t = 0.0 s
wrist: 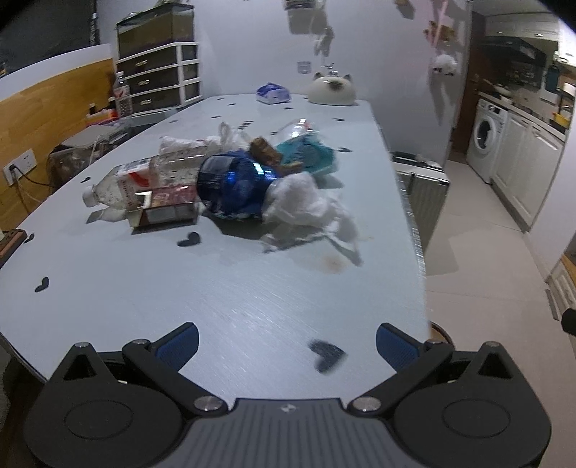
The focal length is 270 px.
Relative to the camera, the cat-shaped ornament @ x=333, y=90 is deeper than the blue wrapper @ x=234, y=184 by 492 mm.
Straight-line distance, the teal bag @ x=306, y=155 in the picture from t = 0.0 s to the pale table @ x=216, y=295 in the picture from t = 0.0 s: 233 mm.
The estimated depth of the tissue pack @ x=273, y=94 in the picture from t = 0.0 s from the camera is 802 mm.
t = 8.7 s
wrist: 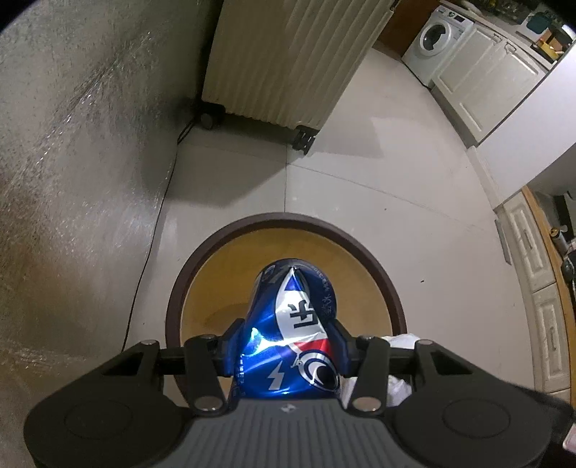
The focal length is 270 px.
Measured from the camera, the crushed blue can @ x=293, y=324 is 125 mm away.
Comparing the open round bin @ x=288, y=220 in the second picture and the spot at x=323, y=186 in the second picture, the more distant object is the spot at x=323, y=186 in the second picture.
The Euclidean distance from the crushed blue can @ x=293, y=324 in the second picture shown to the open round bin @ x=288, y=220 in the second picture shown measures 175 mm.
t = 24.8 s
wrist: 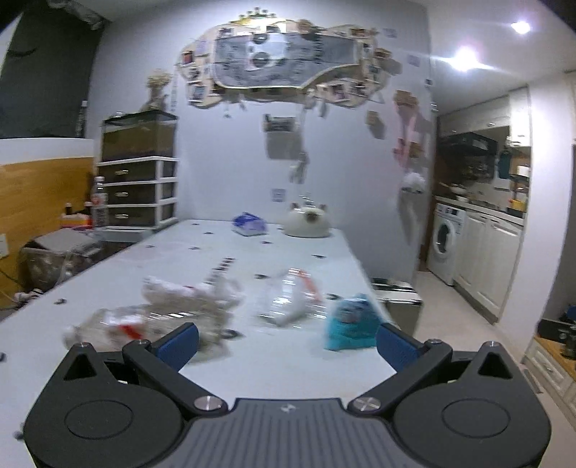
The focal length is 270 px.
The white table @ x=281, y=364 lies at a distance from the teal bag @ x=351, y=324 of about 114 mm.
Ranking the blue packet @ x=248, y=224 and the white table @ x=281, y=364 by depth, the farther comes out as the blue packet.
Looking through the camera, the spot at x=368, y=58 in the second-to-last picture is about 1526 mm away.
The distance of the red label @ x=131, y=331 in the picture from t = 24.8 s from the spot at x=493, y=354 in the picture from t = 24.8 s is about 334 mm.
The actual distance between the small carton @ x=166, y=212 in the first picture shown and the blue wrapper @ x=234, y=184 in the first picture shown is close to 94 mm.
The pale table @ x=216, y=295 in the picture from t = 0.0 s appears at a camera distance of 233 mm.
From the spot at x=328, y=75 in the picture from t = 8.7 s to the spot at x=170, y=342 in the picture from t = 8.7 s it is 630 mm.
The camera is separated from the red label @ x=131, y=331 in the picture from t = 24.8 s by 276 mm.
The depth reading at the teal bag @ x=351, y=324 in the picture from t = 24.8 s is 366 mm.
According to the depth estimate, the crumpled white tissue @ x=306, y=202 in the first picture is 276 mm from the camera.
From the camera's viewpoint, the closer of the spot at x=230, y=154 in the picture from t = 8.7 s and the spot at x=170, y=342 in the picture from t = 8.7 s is the spot at x=170, y=342 in the picture from t = 8.7 s.
